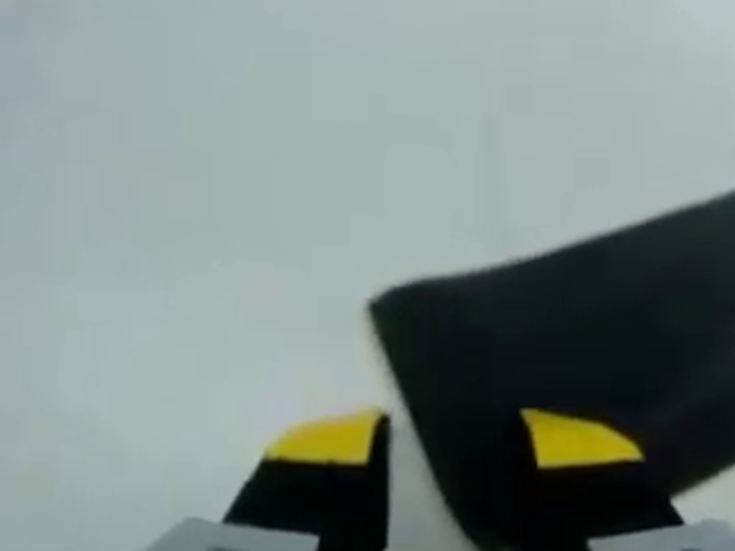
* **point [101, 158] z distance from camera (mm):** 208
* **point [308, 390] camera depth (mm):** 135
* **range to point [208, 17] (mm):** 297
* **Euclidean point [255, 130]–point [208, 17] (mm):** 159
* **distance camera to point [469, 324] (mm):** 140
